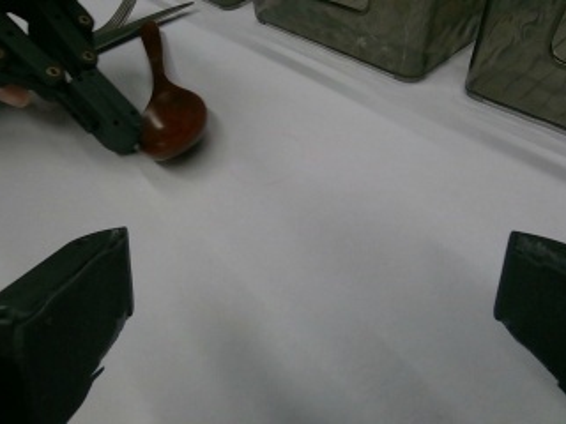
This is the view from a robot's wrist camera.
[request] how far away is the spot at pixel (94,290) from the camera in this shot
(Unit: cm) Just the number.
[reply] 6.6
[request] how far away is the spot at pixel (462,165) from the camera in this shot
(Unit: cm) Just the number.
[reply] 17.7
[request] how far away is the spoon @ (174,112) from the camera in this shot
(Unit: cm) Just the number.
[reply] 19.3
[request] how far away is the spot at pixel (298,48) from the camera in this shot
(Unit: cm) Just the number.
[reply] 26.3
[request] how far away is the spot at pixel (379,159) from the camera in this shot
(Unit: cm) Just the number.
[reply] 18.5
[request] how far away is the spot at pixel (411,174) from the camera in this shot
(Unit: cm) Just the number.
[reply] 17.7
